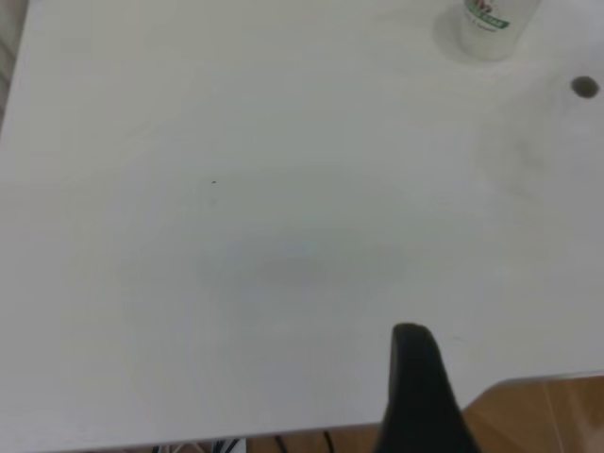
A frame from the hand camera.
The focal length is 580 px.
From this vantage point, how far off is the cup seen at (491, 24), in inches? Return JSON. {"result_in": 21.5}
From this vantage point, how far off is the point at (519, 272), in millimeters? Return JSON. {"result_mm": 495}
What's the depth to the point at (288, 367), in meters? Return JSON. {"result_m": 0.468}
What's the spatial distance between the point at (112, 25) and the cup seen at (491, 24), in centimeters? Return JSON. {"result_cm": 39.6}
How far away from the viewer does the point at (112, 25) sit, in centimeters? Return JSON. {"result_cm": 63.6}
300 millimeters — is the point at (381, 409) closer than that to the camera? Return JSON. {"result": false}
